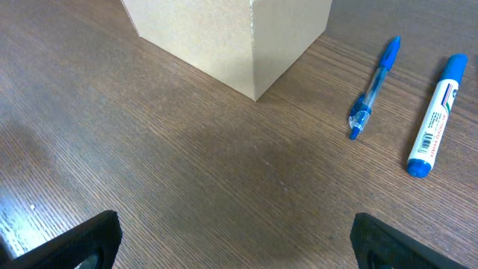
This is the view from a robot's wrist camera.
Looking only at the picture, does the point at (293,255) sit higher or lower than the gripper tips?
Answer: The point at (293,255) is lower in the picture.
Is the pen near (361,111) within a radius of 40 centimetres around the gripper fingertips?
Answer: yes
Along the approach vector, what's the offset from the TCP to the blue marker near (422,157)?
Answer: Around 84 millimetres forward.
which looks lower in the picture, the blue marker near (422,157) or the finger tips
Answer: The finger tips are lower in the picture.
